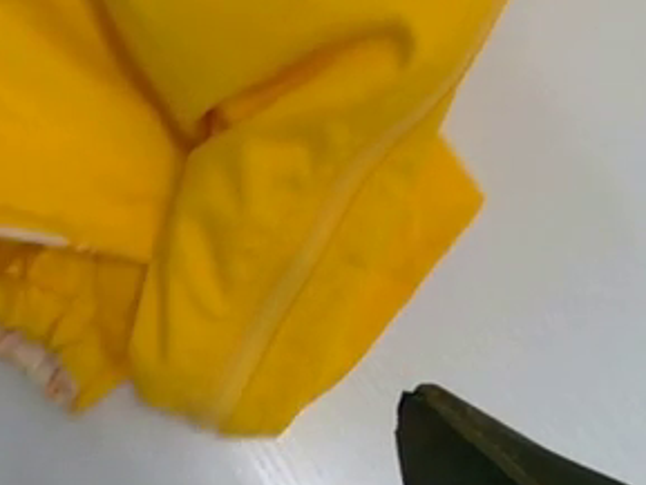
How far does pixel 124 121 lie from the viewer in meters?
0.382

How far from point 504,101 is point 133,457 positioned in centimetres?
24.7

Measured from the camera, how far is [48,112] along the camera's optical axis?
37.7cm

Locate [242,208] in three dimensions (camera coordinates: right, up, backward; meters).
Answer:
(-0.031, 0.013, -0.336)

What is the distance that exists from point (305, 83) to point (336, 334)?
0.109m

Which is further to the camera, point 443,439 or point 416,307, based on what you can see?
point 416,307

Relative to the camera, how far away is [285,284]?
1.149ft

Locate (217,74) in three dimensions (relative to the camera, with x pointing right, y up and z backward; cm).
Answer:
(-3.9, 6.2, -32.5)

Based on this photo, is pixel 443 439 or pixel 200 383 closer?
pixel 443 439

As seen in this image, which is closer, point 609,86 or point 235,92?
point 235,92

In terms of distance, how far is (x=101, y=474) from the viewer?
0.373 meters

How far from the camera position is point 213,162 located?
33.9 cm

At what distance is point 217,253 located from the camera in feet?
1.140

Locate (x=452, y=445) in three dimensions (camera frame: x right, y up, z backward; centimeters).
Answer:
(1.8, -2.8, -12.5)

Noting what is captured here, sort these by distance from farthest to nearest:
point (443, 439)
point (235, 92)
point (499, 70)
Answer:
point (499, 70) → point (235, 92) → point (443, 439)

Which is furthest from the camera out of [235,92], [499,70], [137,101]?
[499,70]

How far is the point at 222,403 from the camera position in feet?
1.194

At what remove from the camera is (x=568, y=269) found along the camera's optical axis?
430mm

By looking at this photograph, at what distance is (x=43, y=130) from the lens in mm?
373

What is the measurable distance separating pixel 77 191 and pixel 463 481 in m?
0.277

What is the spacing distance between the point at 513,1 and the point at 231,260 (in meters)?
0.221

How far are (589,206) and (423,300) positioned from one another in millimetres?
94

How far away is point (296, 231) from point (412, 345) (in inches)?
3.93
